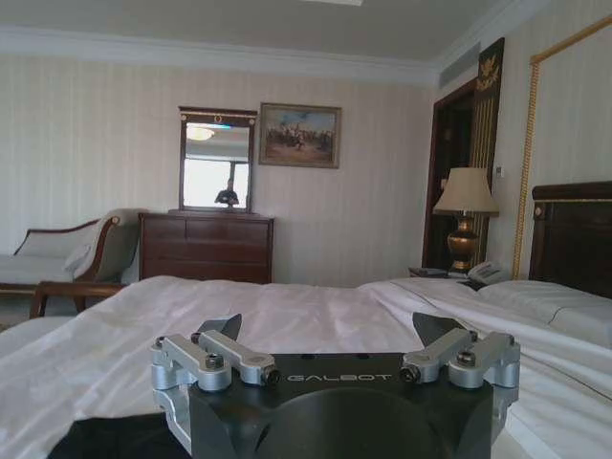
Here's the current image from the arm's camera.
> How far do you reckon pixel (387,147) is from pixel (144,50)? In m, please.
2.49
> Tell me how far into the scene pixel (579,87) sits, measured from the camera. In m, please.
1.91
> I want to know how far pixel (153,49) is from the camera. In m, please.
3.51
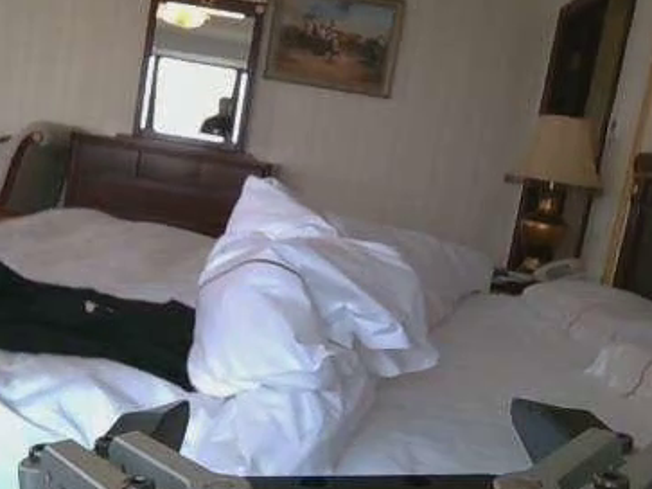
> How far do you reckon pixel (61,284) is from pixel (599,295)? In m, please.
1.66
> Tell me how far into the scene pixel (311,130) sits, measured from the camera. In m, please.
4.40
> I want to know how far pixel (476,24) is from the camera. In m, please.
4.33
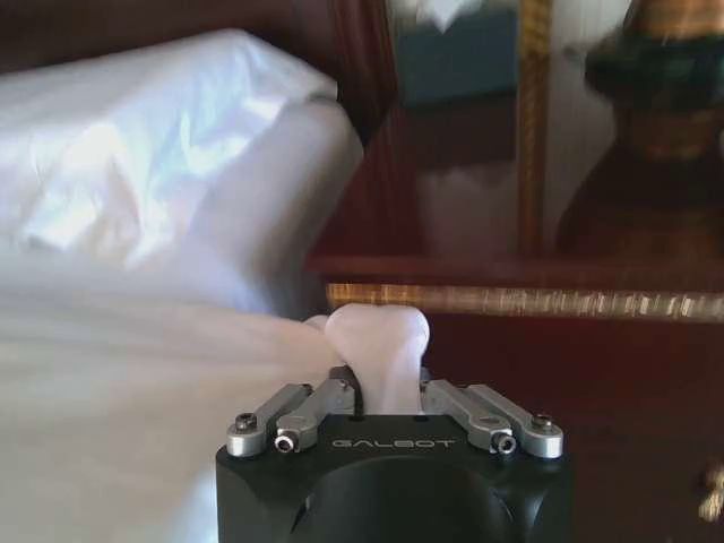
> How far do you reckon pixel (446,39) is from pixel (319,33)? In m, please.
0.25
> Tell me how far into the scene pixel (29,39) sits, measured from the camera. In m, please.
0.83
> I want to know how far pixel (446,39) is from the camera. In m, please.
0.61
